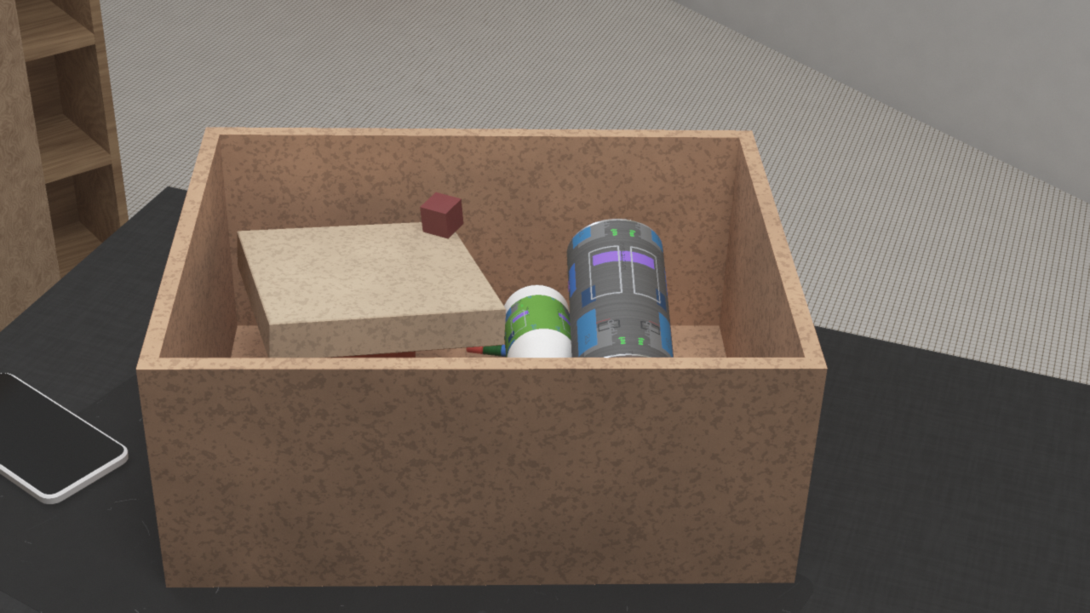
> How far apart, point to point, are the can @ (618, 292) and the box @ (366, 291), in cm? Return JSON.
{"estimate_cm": 16.7}
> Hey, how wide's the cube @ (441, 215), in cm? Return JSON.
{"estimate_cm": 3.1}
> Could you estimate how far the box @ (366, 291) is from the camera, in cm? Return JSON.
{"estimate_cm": 106.9}
